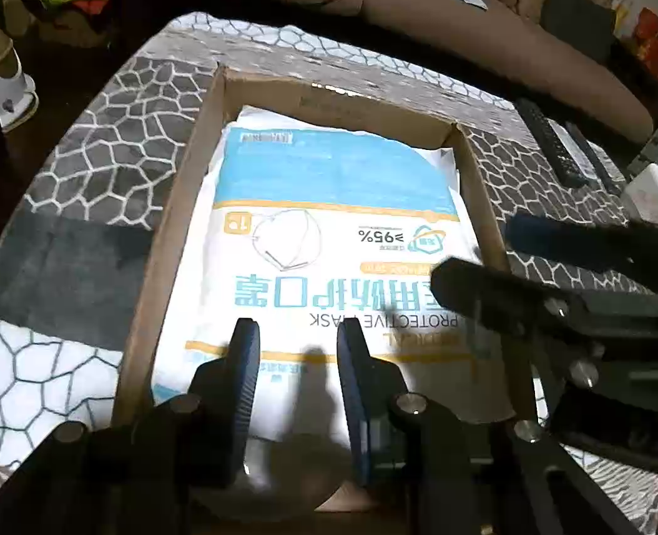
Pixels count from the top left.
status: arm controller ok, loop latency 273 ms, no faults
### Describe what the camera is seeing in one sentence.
Black gripper fingers reach over an open cardboard box holding white and blue protective mask packaging, set on a patterned cloth.

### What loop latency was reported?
273 ms

### If I'm looking through this camera, how far away is the shallow cardboard box at (176, 215)? Tell me briefly.
144 millimetres or so.

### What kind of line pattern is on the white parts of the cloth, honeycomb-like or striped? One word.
Honeycomb-like

### depth from camera for the spot at pixel (530, 119)
Tell me briefly.
About 511 millimetres from the camera.

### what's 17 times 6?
It's 102

### If you measured straight from the shallow cardboard box at (176, 215) to the spot at pixel (507, 334) with a ruler, what would you get? Tell me briefly.
Looks like 126 millimetres.

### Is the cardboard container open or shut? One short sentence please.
It is open at the top.

### Depth to the spot at pixel (59, 155), please. Answer in a sentence.
Its depth is about 256 millimetres.

